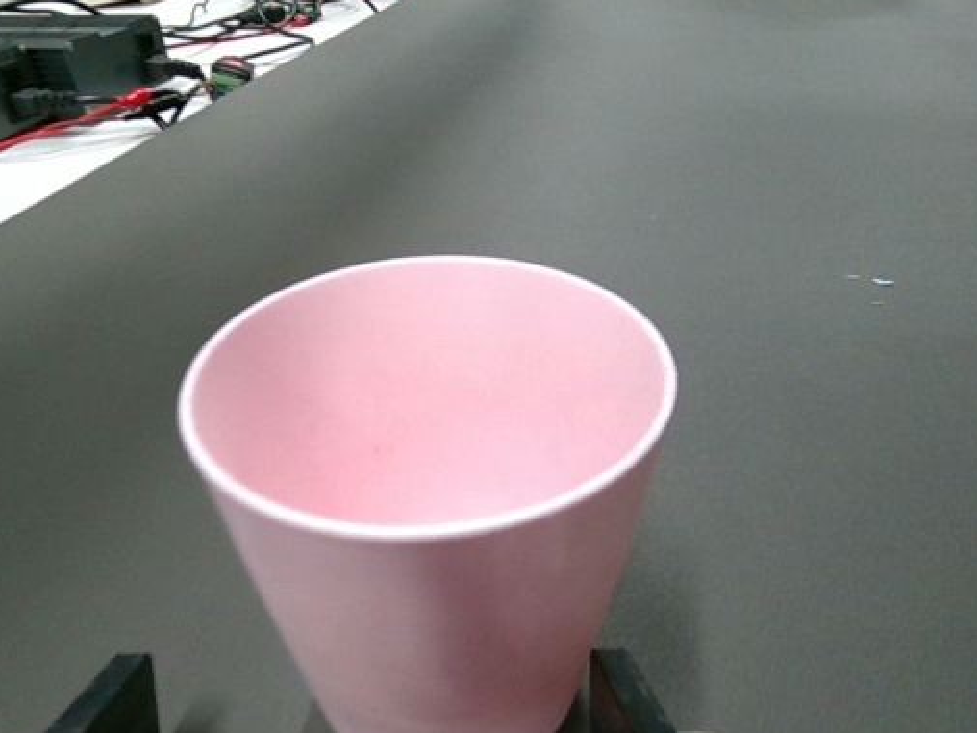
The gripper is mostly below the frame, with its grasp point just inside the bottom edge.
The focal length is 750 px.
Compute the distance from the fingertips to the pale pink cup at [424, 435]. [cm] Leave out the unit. 6.1
